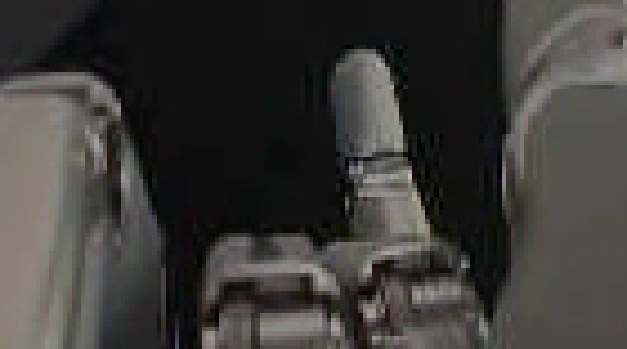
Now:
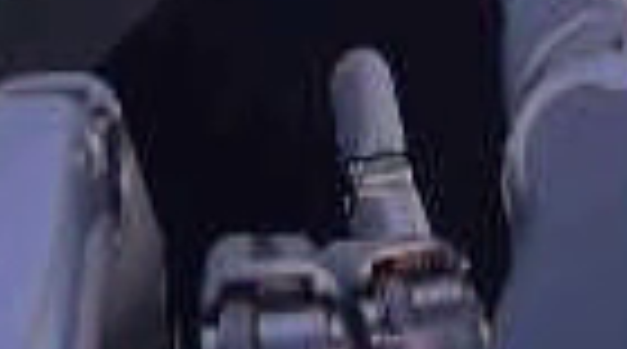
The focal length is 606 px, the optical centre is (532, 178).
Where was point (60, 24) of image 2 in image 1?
[12, 4]
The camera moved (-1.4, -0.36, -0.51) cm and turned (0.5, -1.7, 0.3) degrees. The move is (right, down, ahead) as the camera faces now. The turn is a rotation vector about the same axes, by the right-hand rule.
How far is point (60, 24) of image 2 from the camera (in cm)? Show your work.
Match in image 1: (12, 4)
Lens distortion: too large to triangulate
Depth by eye ≈ 21.0 cm
